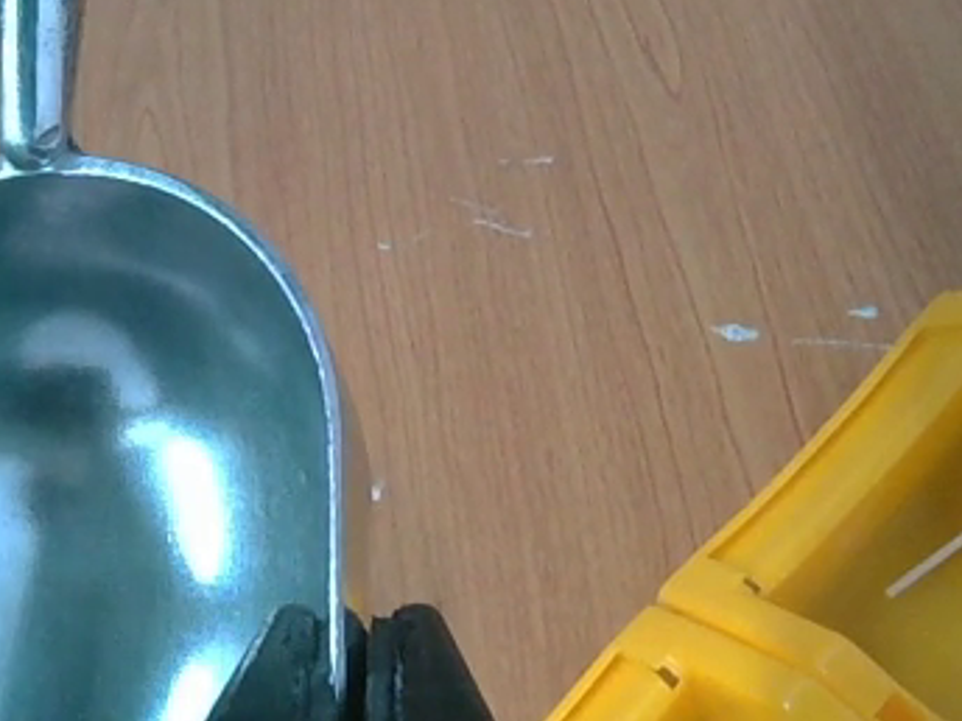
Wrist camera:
Would the tool's pointing direction hit within 0.8 inches of the shiny metal scoop? No
How far must you still advance to be level with the shiny metal scoop (inches)? Leave out the unit. 1.3
